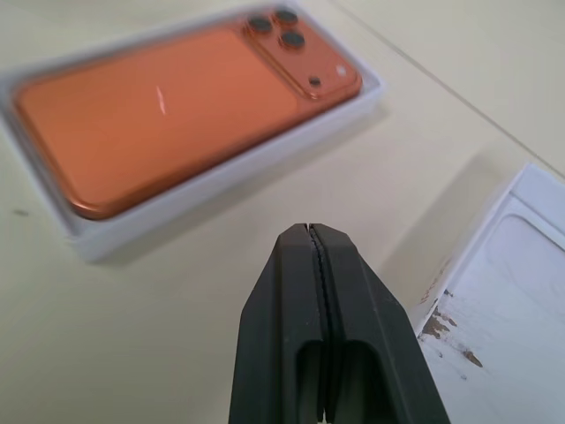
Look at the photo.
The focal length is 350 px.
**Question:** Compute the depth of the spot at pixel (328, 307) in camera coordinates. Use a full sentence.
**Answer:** The camera is separated from the spot at pixel (328, 307) by 6 centimeters.

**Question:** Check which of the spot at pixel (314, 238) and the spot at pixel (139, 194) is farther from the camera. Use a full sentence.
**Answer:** In this photo, of the spot at pixel (314, 238) and the spot at pixel (139, 194), the more distant one is the spot at pixel (139, 194).

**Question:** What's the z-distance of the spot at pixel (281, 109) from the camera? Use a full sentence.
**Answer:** Looking through the camera, the spot at pixel (281, 109) is about 17 centimeters away.

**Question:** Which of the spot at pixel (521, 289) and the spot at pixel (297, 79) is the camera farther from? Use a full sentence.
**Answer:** Between the spot at pixel (521, 289) and the spot at pixel (297, 79), the greater distance from the camera belongs to the spot at pixel (297, 79).

